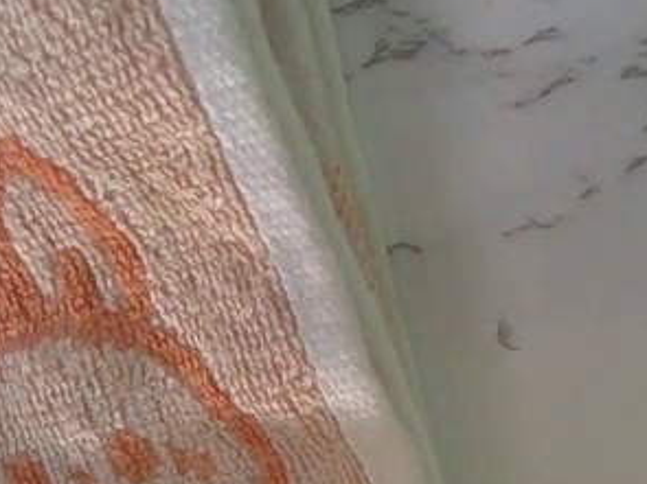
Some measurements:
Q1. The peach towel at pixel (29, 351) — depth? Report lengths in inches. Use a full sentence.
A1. In camera coordinates, the peach towel at pixel (29, 351) has a depth of 4.1 in.

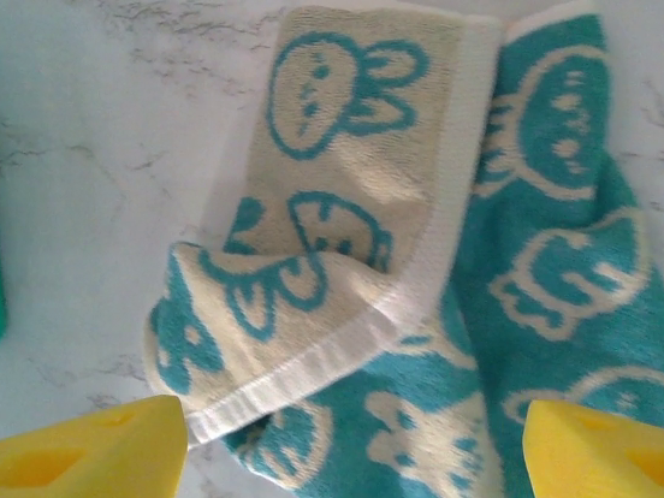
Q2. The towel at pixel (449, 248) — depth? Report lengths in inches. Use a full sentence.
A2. In camera coordinates, the towel at pixel (449, 248) has a depth of 5.6 in.

